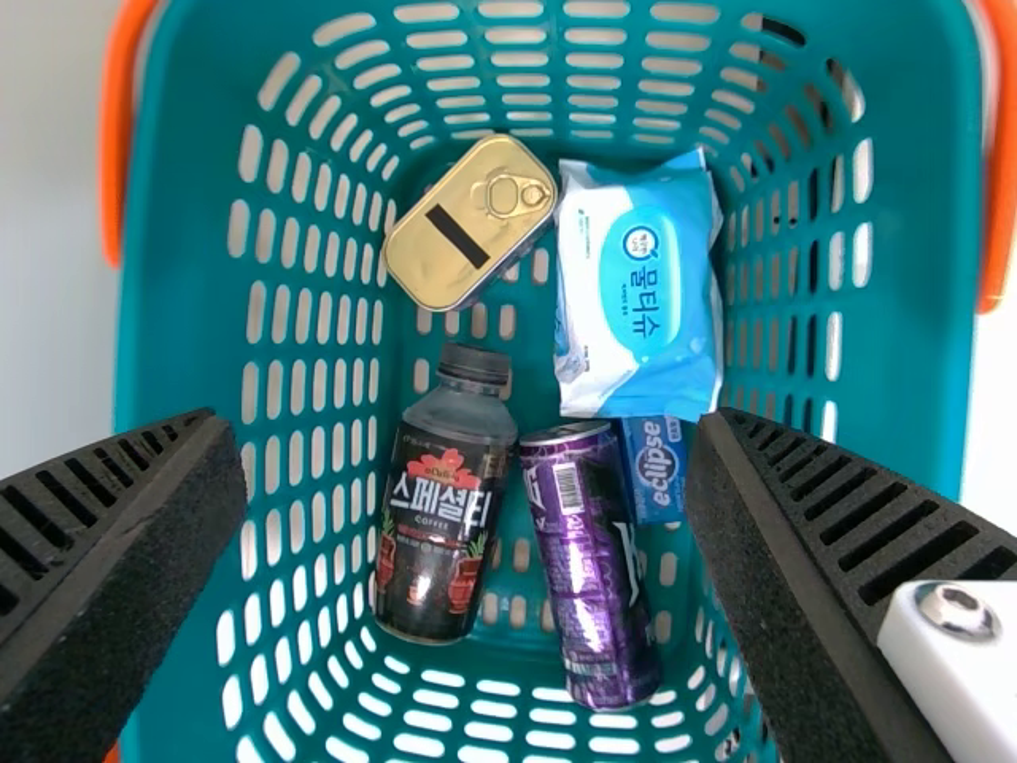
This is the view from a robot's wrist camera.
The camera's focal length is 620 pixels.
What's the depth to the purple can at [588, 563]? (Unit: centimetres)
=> I'd estimate 33.1 centimetres.
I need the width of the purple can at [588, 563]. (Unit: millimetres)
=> 50 millimetres or so.
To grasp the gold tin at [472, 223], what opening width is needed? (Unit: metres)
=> Best guess: 0.059 metres.
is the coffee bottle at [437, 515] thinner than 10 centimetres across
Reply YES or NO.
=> YES
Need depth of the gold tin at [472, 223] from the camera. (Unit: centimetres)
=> The camera is 33.9 centimetres from the gold tin at [472, 223].
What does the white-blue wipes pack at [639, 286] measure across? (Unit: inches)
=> That'd be about 3.3 inches.
